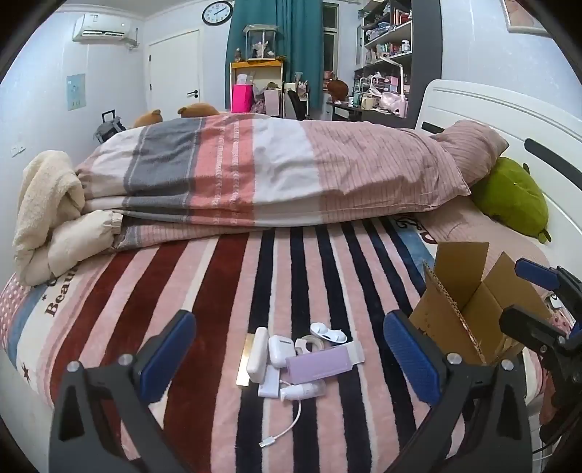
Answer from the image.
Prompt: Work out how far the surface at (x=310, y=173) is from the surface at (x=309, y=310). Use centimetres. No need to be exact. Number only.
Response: 33

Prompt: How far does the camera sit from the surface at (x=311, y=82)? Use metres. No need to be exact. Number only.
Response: 2.16

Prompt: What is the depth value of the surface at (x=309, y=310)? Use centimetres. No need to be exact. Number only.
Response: 38

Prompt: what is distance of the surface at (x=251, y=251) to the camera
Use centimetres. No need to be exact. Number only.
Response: 51

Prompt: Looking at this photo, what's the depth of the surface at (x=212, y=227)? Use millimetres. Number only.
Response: 525

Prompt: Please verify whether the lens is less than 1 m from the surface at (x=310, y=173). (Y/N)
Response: Y

